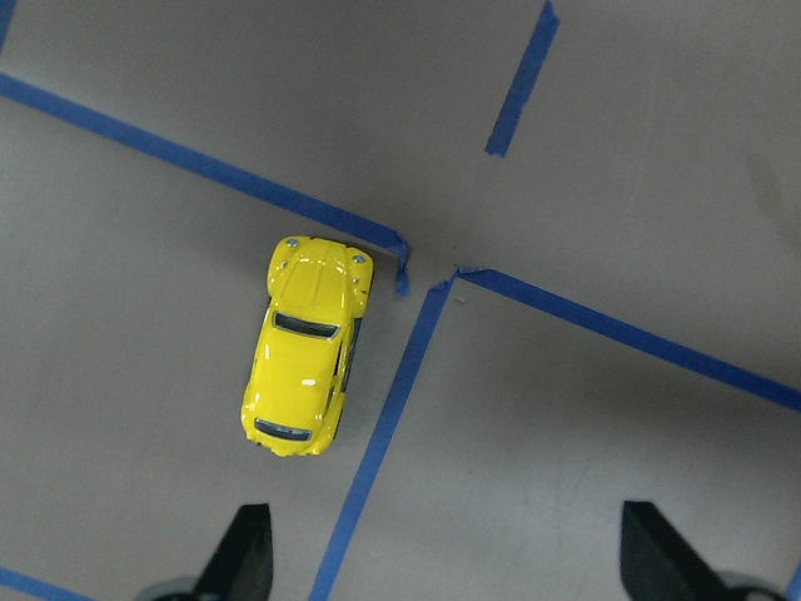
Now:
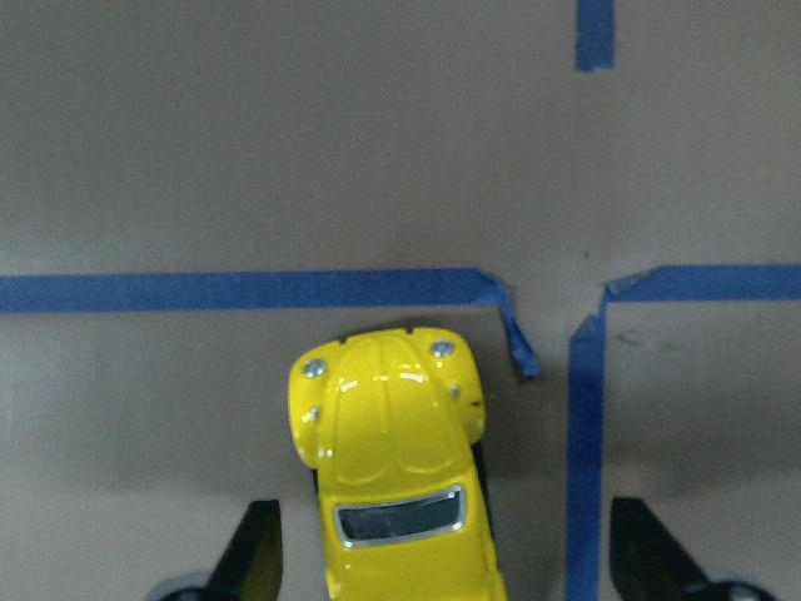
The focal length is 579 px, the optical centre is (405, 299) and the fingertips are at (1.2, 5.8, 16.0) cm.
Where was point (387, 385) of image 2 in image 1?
[323, 267]
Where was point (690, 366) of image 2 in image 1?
[486, 327]
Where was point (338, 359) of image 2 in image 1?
[305, 244]
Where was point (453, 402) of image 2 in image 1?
[351, 289]
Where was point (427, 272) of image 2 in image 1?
[370, 222]
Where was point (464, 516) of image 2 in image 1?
[334, 336]
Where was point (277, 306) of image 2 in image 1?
[286, 208]
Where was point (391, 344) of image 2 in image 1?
[335, 248]
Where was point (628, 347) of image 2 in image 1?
[458, 304]
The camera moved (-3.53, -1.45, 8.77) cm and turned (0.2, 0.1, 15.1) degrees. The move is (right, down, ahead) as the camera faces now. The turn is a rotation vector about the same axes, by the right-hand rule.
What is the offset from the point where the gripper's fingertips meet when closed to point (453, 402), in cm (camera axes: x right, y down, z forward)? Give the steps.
In image 1: (351, 289)
Lens distortion: small
With the camera's turn undone = (351, 289) rotated by (-0.2, -0.1, -15.1) degrees = (350, 306)
Shift in x = 350 − 453 = -103 px
Pixels from centre = 350 − 405 = -55 px
Depth = (focal length × move right − pixels from centre × move ahead) ÷ shift = (579 × (-3.53) − (-55) × 8.77) ÷ (-103) = (-2043.87 − (-482.35)) ÷ (-103) = -1561.52 ÷ (-103) = 15.2 cm
Right of the camera = (x − centre x) × depth ÷ focal length = (453 − 405) × 15.2 ÷ 579 = 1.3 cm
Down from the camera = (y − centre y) × depth ÷ focal length = (402 − 299) × 15.2 ÷ 579 = 2.7 cm
Offset = (right, down, depth) − fingertips = (1.3, 2.7, 15.2) − (1.2, 5.8, 16.0) = (0.1, -3.1, -0.8) cm
Between the fingers? no
